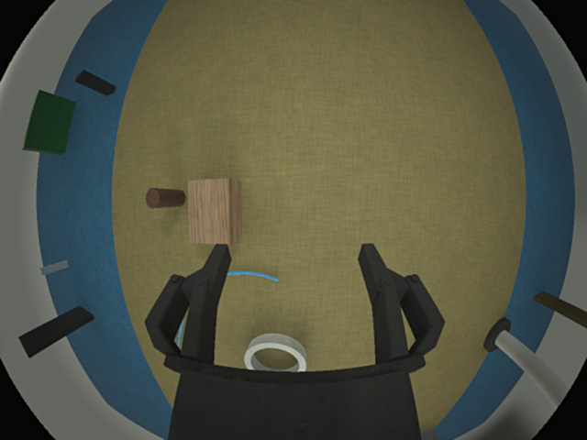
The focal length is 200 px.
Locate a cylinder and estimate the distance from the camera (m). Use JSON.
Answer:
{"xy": [164, 198], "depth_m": 0.211}

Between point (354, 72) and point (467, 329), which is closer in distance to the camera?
point (354, 72)

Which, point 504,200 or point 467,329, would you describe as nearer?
point 504,200

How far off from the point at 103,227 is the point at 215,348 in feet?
5.883

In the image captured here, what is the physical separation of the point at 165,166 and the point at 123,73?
212.6 cm

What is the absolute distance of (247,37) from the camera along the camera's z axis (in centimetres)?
23.1

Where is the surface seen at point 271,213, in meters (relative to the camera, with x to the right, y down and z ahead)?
(-0.027, -0.009, 0.255)

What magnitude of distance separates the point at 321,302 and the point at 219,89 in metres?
0.343

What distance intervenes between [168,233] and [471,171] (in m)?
0.491

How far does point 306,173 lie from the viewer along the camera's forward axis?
0.248 m

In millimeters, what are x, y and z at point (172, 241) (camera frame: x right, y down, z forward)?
(-184, 33, 268)

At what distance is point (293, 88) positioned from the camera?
0.237 meters

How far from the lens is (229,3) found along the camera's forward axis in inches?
8.73

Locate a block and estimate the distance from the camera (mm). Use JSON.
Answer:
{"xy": [215, 211], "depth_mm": 212}

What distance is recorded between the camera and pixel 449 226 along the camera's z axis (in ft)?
0.788

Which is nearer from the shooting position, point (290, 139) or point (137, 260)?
point (290, 139)

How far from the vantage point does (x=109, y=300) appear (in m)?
1.280

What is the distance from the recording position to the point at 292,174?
0.249 m

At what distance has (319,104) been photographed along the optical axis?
9.36 inches
